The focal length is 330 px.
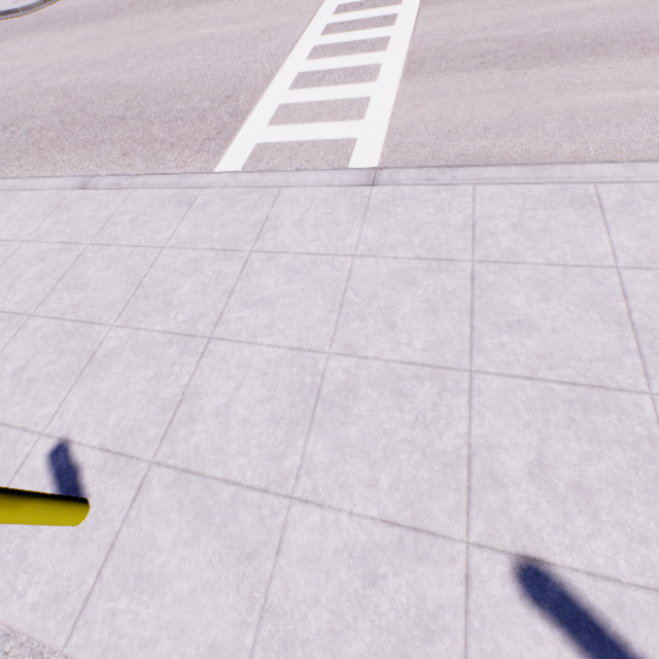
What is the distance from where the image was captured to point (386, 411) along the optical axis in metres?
2.72

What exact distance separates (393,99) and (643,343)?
5.60 meters

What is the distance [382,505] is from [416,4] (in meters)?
11.4

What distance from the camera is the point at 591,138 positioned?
448 cm

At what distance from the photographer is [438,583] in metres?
2.09

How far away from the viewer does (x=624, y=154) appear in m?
4.21

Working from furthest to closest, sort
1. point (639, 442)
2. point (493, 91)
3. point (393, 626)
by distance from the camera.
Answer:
1. point (493, 91)
2. point (639, 442)
3. point (393, 626)

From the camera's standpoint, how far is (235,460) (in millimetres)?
2721

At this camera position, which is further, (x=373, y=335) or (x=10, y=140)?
(x=10, y=140)

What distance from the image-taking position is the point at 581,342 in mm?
2748

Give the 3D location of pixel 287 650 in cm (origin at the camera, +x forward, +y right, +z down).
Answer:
(204, -26, 198)

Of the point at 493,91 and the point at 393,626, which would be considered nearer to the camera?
the point at 393,626

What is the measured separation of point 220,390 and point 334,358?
3.63 feet

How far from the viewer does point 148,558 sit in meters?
2.45

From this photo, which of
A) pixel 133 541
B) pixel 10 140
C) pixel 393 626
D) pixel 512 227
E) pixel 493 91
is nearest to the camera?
pixel 393 626

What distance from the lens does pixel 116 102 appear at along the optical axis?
8336 millimetres

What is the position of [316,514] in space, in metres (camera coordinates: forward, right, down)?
(2.41, -0.09, 1.35)

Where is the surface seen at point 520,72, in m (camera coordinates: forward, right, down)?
(5.72, 3.32, -4.46)

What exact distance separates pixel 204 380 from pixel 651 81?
7.55 meters

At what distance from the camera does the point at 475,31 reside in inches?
273

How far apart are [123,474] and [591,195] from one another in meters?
5.41

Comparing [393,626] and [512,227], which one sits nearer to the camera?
[393,626]

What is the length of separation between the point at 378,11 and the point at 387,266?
9090 millimetres
